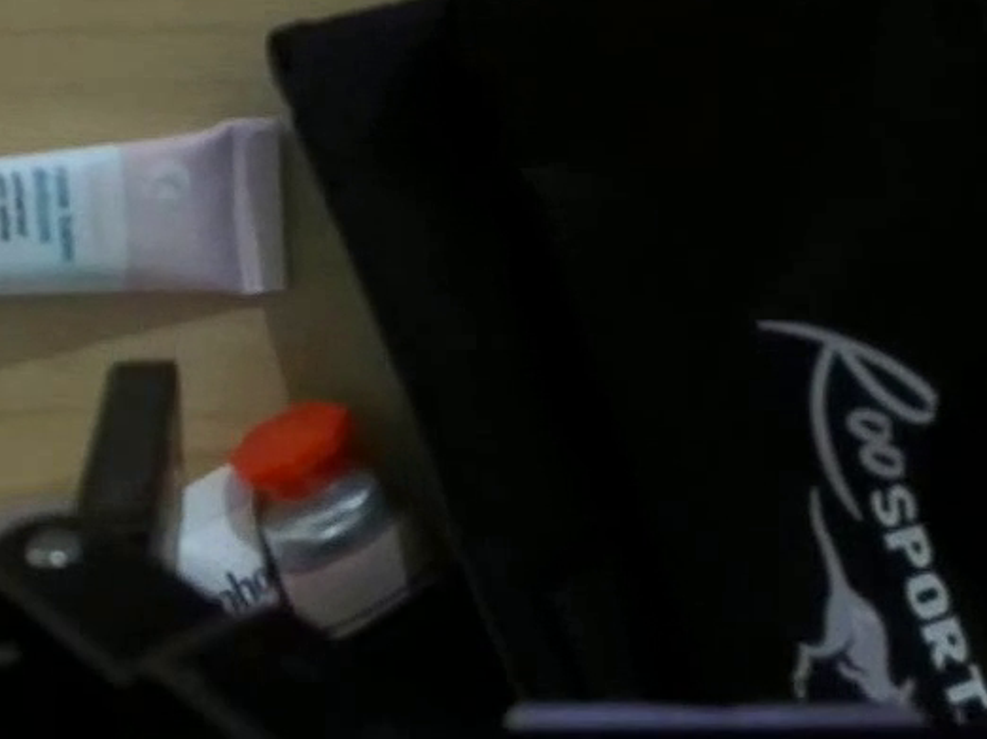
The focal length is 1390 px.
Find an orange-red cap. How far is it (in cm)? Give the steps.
Position in the image: (290, 460)
Edges: (245, 480), (350, 424)
Span in pixels = √((350 − 245)² + (480 − 424)²) = 119 px
Physical span ≈ 1.6 cm
Depth = focal length × physical span / span in pixels = 1390 × 1.6 / 119 = 18.7 cm
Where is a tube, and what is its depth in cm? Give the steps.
Position in the image: (148, 214)
Edges: (21, 155), (21, 293)
Span in pixels = 293 − 155 = 138 px
Physical span ≈ 1.8 cm
Depth = focal length × physical span / span in pixels = 1390 × 1.8 / 138 = 18.1 cm
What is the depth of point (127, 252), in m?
0.187
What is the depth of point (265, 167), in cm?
19.5
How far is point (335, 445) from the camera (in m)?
0.188
